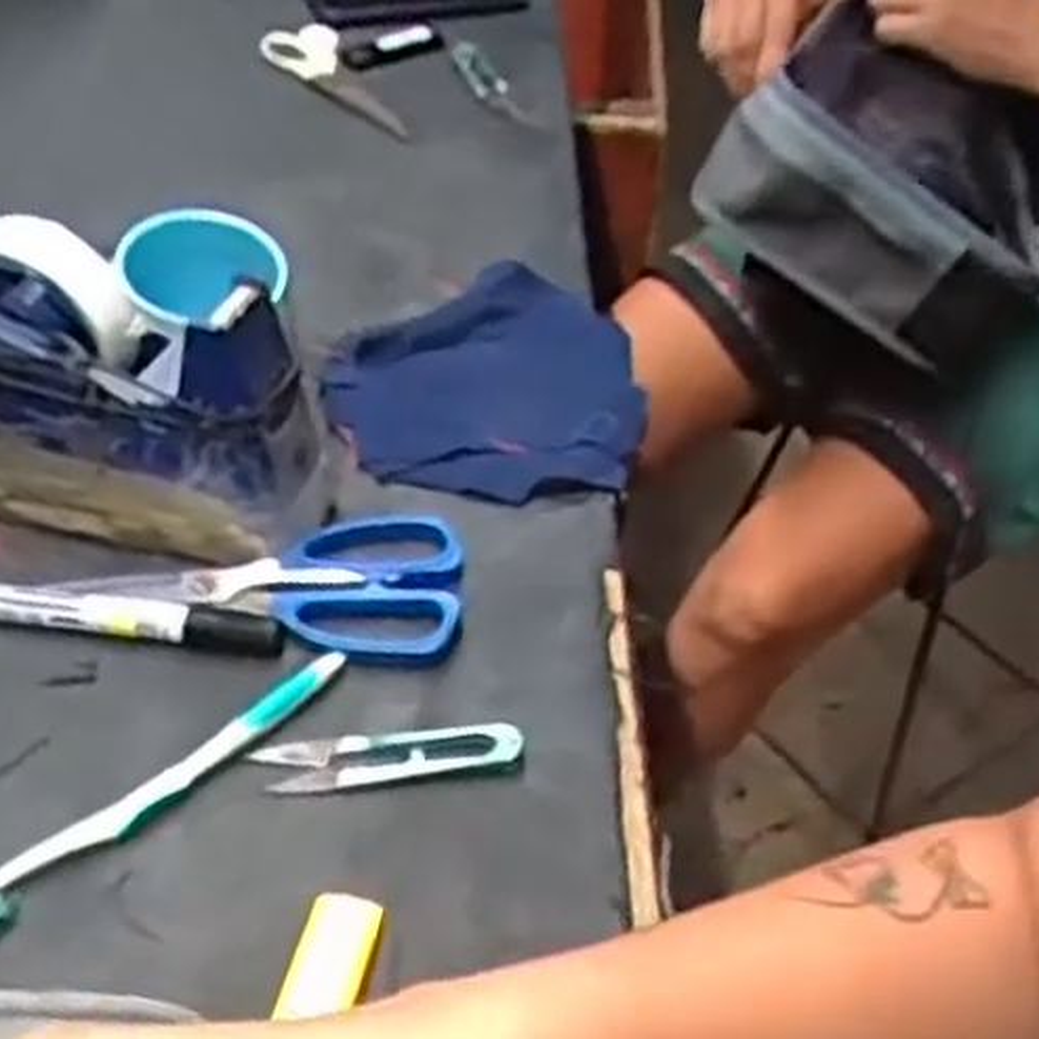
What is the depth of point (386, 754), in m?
0.518
